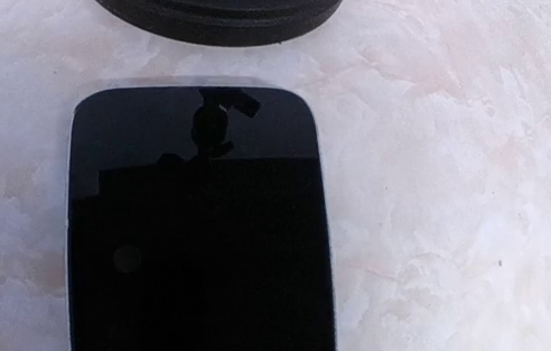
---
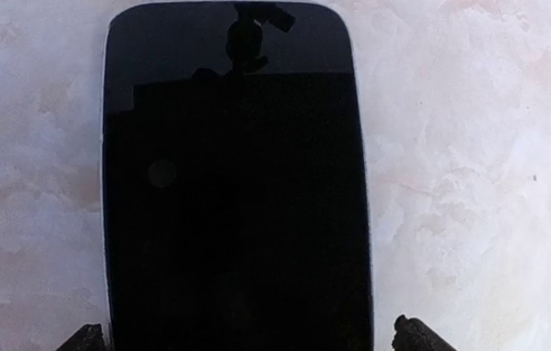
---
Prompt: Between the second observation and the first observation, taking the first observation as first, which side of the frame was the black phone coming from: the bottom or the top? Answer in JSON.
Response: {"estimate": "the bottom"}

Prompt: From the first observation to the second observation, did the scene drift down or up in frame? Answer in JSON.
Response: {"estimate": "up"}

